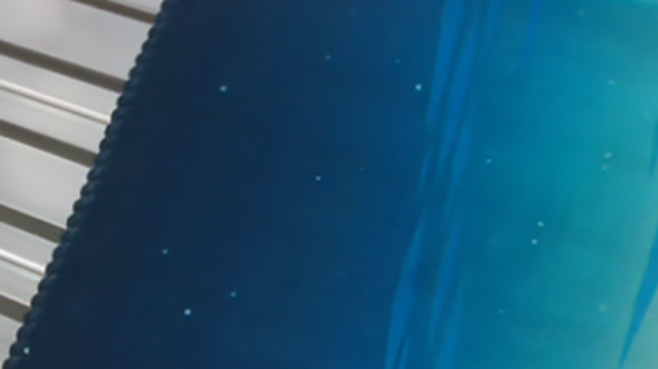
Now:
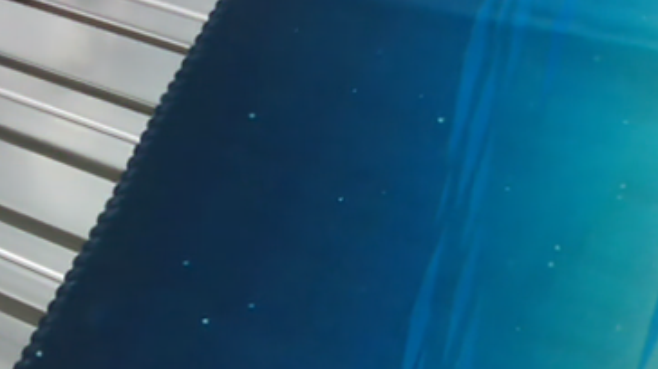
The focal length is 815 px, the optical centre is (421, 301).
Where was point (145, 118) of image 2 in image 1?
[115, 95]
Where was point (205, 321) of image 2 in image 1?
[187, 312]
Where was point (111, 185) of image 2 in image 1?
[85, 170]
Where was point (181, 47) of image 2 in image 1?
[148, 15]
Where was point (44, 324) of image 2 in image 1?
[29, 320]
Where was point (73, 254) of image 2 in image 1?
[52, 245]
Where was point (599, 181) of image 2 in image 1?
[583, 150]
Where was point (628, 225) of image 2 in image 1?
[613, 197]
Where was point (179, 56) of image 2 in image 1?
[146, 26]
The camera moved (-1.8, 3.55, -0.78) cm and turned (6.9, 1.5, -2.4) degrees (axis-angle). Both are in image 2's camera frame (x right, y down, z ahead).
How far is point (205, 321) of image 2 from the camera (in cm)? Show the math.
Match in image 1: (187, 312)
Lens distortion: small
Without the rotation = (187, 312) rotated by (-6.9, -1.5, 2.4) degrees = (159, 401)
Shift in y = 401 - 321 = 80 px
Pixels from centre = 401 - 301 = 100 px
Depth = (focal length · move down - pixels from centre · move ahead) / shift = (815 · 3.55 - 100 · (-0.78)) / 80 = (2893.25 - (-78)) / 80 = 2971.25 / 80 = 37.1 cm
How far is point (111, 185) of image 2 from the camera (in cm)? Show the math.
Match in image 1: (85, 170)
Lens distortion: small
Without the rotation = (85, 170) rotated by (-6.9, -1.5, 2.4) degrees = (68, 254)
Shift in y = 254 - 185 = 69 px
Pixels from centre = 254 - 301 = -47 px
Depth = (focal length · move down - pixels from centre · move ahead) / shift = (815 · 3.55 - (-47) · (-0.78)) / 69 = (2893.25 - 36.66) / 69 = 2856.59 / 69 = 41.4 cm
